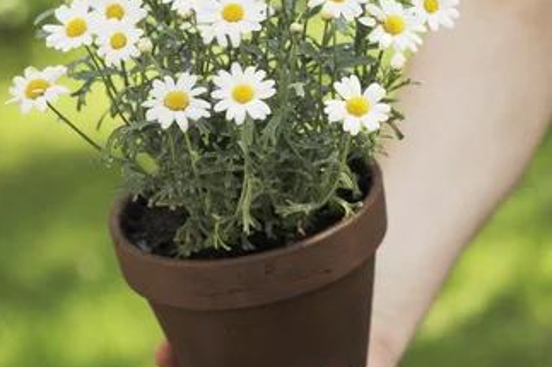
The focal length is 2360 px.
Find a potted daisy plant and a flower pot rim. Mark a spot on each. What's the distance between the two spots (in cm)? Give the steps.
Potted daisy plant: at (241, 113), depth ≈ 106.2 cm
Flower pot rim: at (253, 267), depth ≈ 115.8 cm
Offset across the image ≈ 6.9 cm
Depth offset = 115.8 − 106.2 = 9.6 cm
Distance = √(offset across the image² + depth offset²) = √(6.9² + 9.6²) = 11.8 cm
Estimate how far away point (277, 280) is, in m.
1.165
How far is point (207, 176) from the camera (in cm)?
114.4
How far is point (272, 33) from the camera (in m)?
1.136
